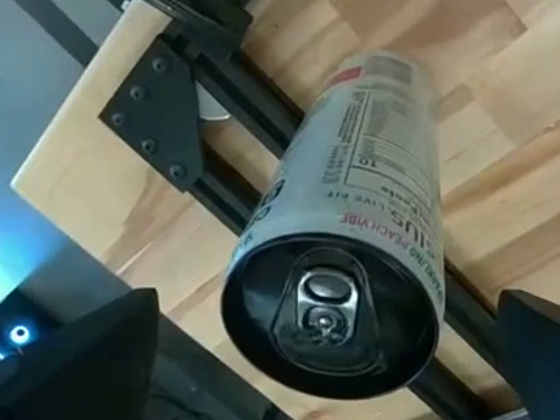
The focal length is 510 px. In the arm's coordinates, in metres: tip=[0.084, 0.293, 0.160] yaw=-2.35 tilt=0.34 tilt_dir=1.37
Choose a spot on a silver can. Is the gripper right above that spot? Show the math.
Silver can: pixel (351, 233)
Where the gripper would land: (341, 282)
Offset right in the picture ≈ 0.002 m
Offset up in the picture ≈ 0.013 m
Picture right, in the arm's axes = (cos(yaw), sin(yaw)) = (cos(-2.35), sin(-2.35)) = (-0.703, -0.711)
Picture up, in the arm's axes = (-sin(yaw), cos(yaw)) = (0.711, -0.703)
Move = offset right × picture right + offset up × picture up = 0.002 × (-0.703, -0.711) + 0.013 × (0.711, -0.703) = (0.008, -0.011) m
Goal = tip + move = (0.084, 0.293) + (0.008, -0.011) = (0.092, 0.282) m
Distance to move = √(0.008² + (-0.011)²) = 0.014 m
Lined up (within 0.02 m)? 0.014 < 0.02, so yes
